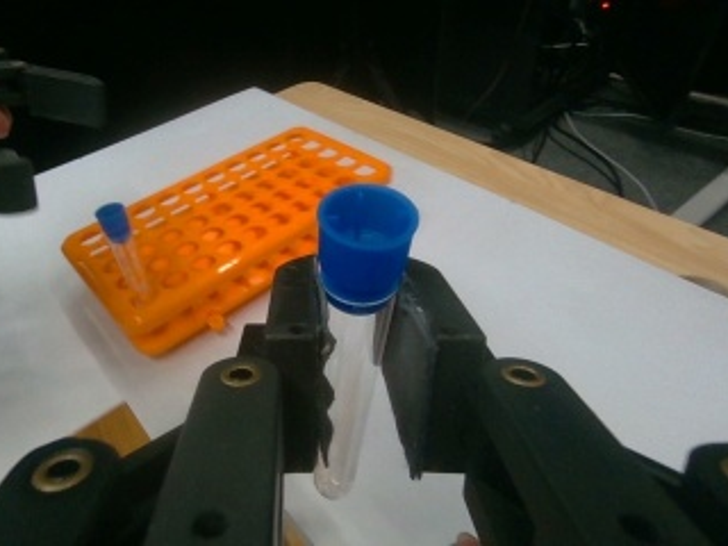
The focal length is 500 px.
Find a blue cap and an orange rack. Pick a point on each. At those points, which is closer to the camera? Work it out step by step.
Blue cap: pixel (367, 212), depth ≈ 7.0 cm
Orange rack: pixel (226, 224), depth ≈ 36.8 cm
Compare the depths: 7.0 < 36.8
Closer: blue cap
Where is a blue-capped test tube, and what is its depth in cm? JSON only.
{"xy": [112, 212], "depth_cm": 27.3}
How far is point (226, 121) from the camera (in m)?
0.603
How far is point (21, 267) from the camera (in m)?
0.429
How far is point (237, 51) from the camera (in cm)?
127.8
